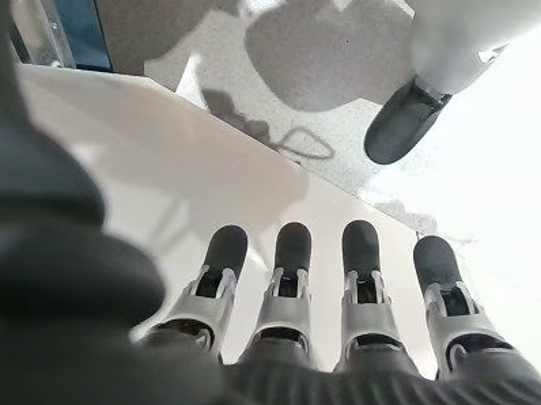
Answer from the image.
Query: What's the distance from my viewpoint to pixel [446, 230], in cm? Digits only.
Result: 56.1
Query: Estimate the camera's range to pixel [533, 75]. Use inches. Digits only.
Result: 19.8
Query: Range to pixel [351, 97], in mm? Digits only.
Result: 553
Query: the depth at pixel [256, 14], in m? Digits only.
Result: 0.561
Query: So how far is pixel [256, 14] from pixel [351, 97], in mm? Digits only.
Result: 164
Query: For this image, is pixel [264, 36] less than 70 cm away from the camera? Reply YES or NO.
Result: YES
